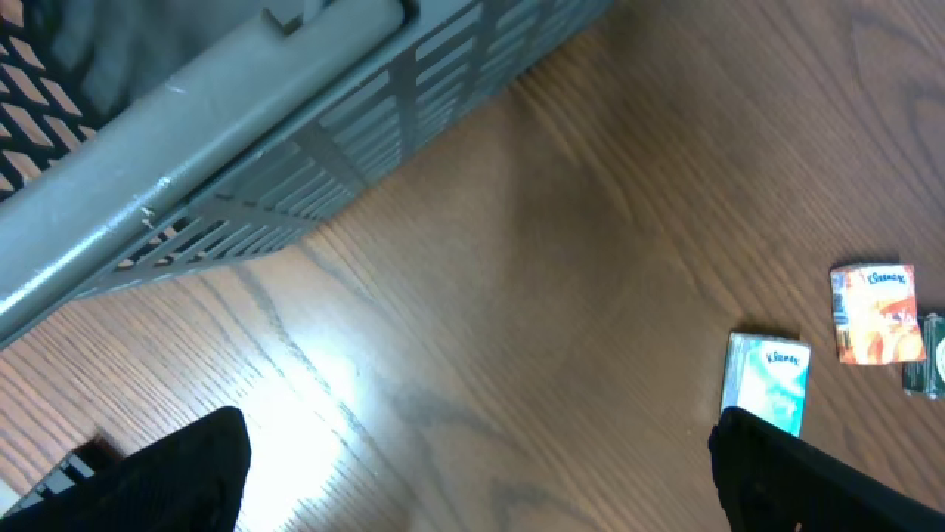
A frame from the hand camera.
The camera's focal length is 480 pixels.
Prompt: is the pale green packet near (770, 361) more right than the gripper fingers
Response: Yes.

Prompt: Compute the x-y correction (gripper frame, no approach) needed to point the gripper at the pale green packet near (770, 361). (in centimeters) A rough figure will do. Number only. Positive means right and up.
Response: [21, -14]

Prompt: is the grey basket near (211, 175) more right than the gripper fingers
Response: No.

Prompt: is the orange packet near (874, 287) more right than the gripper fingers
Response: Yes.

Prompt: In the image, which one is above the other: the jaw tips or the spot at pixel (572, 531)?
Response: The jaw tips.

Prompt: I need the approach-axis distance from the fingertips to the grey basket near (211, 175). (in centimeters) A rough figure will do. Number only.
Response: 5

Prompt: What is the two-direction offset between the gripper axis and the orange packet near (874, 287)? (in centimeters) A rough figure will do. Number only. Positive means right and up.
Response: [30, -10]

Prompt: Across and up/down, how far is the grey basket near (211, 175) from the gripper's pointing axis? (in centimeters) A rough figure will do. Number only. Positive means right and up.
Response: [-7, 4]

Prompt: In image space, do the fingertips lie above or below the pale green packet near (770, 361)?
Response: Below.

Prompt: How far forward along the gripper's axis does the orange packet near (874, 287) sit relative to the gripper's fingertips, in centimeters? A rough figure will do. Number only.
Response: 24

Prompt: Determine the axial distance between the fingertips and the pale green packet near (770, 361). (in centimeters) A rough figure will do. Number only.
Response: 21

